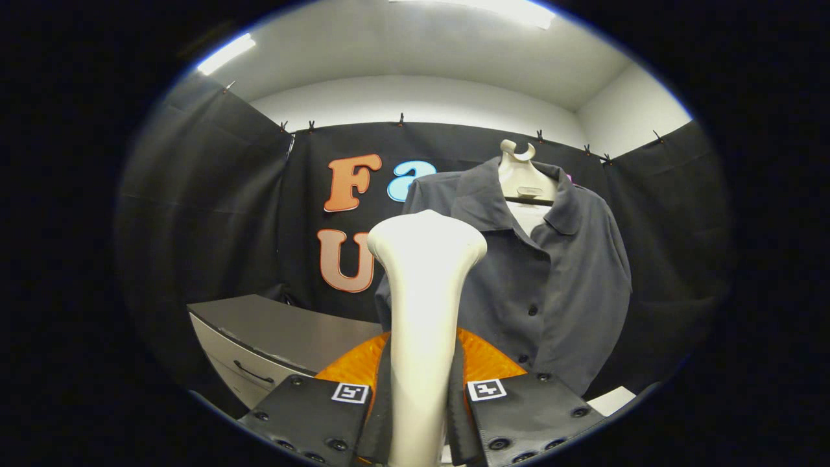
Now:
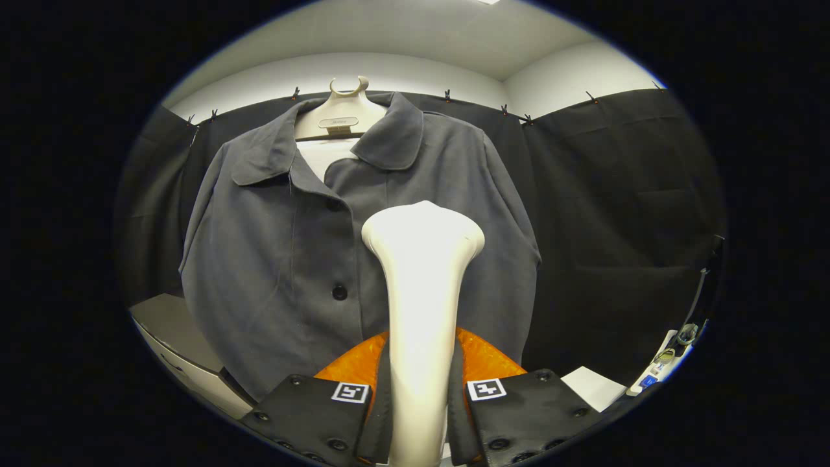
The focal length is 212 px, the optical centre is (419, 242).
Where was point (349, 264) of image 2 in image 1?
[543, 294]
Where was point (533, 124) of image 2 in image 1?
[612, 164]
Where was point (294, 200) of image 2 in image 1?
[508, 249]
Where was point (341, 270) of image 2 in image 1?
[536, 297]
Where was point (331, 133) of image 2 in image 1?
[520, 196]
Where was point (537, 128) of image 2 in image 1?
[615, 168]
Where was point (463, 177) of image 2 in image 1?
[598, 240]
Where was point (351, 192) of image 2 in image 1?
[546, 247]
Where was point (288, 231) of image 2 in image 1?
[508, 270]
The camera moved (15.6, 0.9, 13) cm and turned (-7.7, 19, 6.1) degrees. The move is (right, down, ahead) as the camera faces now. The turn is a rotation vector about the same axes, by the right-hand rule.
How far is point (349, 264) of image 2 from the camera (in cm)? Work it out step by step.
Match in image 1: (543, 294)
Lens distortion: too large to triangulate
Depth ≈ 19.0 cm
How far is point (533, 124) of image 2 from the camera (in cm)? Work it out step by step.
Match in image 1: (612, 164)
Lens distortion: too large to triangulate
Depth ≈ 96.5 cm
